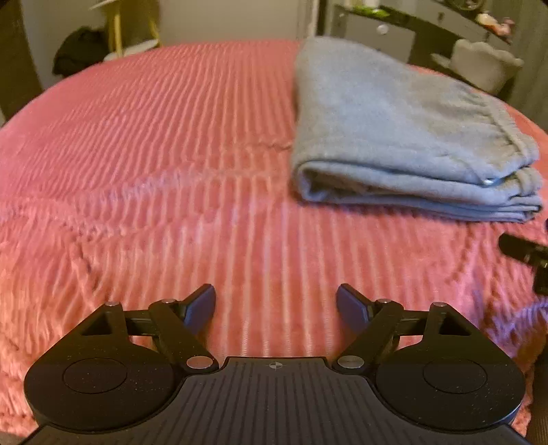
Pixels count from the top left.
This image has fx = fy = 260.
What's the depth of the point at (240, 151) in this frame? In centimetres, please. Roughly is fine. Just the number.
21
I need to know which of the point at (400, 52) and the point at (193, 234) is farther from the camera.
point at (400, 52)
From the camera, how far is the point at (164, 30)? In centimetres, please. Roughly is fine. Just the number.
123
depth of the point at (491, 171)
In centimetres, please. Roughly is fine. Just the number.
18
